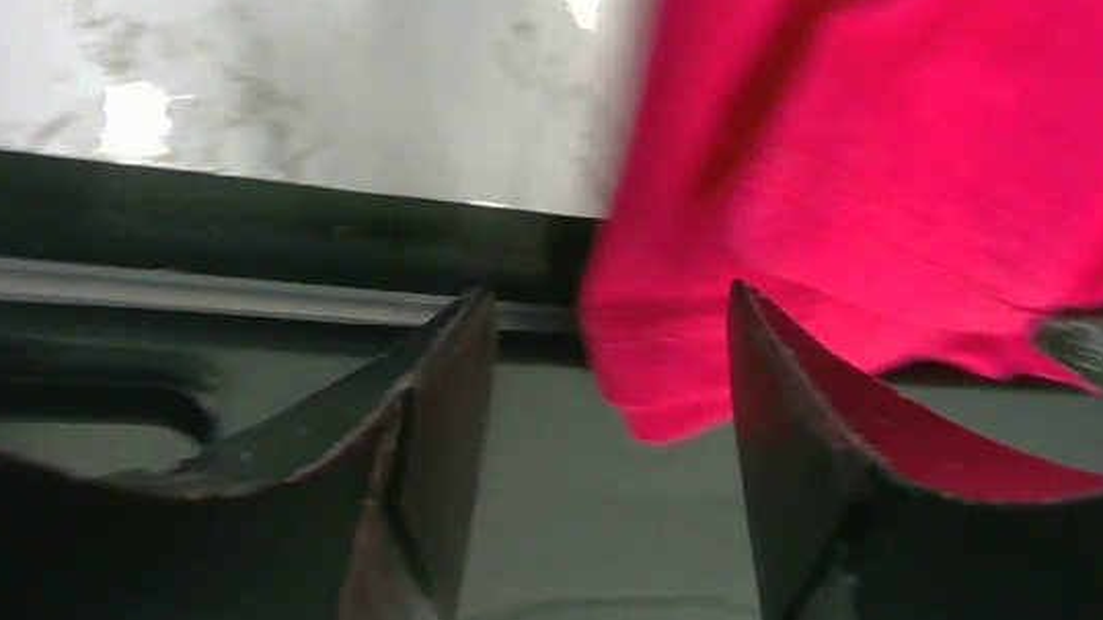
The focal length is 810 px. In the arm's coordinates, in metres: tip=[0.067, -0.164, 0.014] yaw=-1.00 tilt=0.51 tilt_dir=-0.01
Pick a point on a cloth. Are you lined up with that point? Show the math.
Cloth: pixel (952, 105)
Spot straight below the gripper: (593, 293)
Error right in the picture ≈ 0.070 m
Error up in the picture ≈ 0.032 m
Picture right, in the arm's axes = (cos(yaw), sin(yaw)) = (cos(-1.00), sin(-1.00)) = (0.540, -0.841)
Picture up, in the arm's axes = (-sin(yaw), cos(yaw)) = (0.841, 0.540)
Move = error right * picture right + error up * picture up = 0.070 * (0.540, -0.841) + 0.032 * (0.841, 0.540) = (0.065, -0.042) m
Goal = tip + move = (0.067, -0.164) + (0.065, -0.042) = (0.132, -0.206) m
Length of the move = sqrt(0.065^2 + (-0.042)^2) = 0.077 m
Lined up (within 0.02 m)? 0.077 >= 0.02, so no
